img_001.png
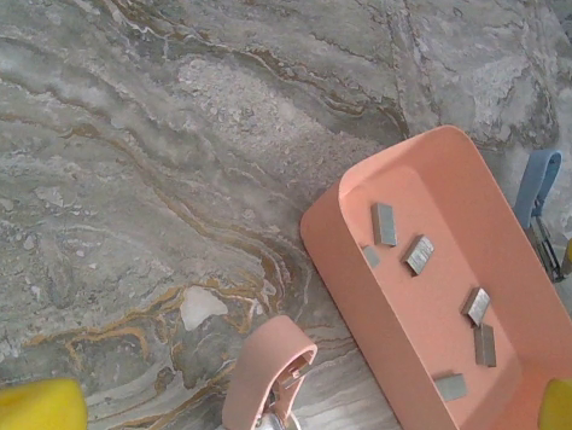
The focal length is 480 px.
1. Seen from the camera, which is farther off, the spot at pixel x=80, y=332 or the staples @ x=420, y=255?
the staples @ x=420, y=255
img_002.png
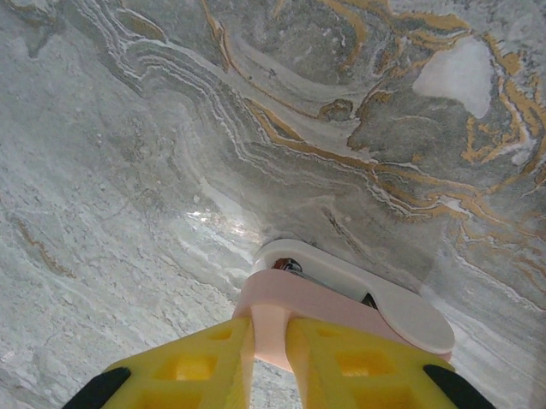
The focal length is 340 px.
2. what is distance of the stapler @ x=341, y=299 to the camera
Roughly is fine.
~10 centimeters
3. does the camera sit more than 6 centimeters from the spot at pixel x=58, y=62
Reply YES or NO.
YES
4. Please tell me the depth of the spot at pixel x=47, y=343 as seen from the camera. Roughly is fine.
~17 centimeters
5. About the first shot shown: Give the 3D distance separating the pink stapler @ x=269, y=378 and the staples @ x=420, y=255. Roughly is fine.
~17 centimeters
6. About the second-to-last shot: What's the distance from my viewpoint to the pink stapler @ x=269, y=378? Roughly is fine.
~15 centimeters
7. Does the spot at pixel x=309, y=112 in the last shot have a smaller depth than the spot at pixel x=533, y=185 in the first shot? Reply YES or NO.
YES
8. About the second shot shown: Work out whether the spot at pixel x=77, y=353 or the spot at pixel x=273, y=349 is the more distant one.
the spot at pixel x=77, y=353
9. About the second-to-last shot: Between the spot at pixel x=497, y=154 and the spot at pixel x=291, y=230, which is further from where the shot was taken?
the spot at pixel x=497, y=154
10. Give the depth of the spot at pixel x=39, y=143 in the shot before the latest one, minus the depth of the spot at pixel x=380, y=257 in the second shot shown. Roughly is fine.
8 centimeters
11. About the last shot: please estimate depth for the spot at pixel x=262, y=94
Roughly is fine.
~10 centimeters
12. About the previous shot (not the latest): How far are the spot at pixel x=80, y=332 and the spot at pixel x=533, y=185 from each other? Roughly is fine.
~32 centimeters
